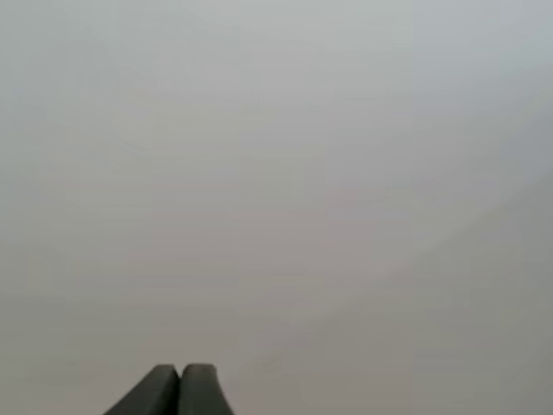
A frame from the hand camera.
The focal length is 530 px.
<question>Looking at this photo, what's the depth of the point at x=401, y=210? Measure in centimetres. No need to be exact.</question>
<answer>51 centimetres.</answer>
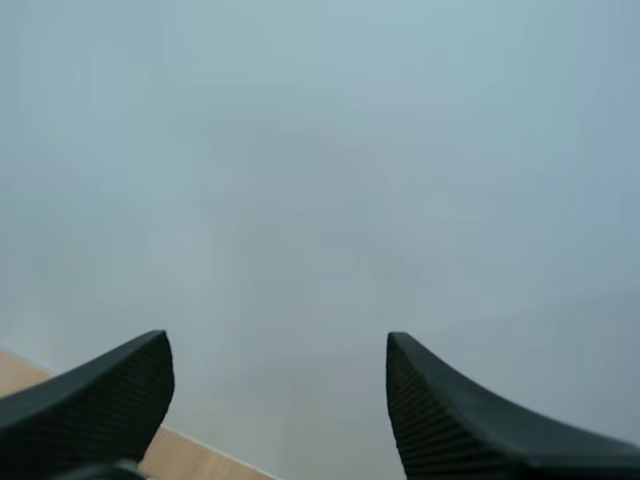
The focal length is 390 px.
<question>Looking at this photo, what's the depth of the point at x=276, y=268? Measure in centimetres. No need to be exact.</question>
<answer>32 centimetres.</answer>
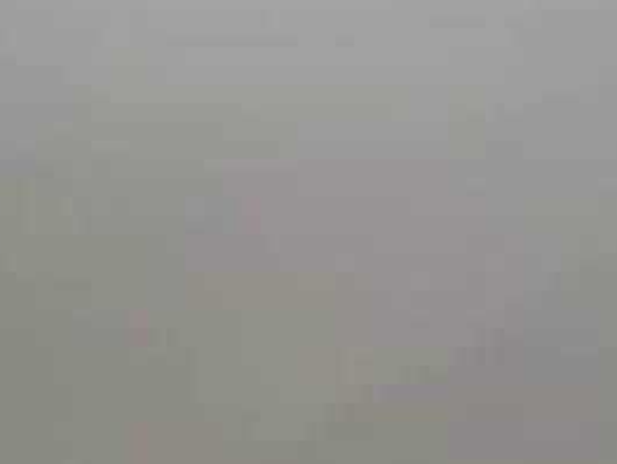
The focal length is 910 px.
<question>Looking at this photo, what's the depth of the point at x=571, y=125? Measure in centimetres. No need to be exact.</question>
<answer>39 centimetres.</answer>
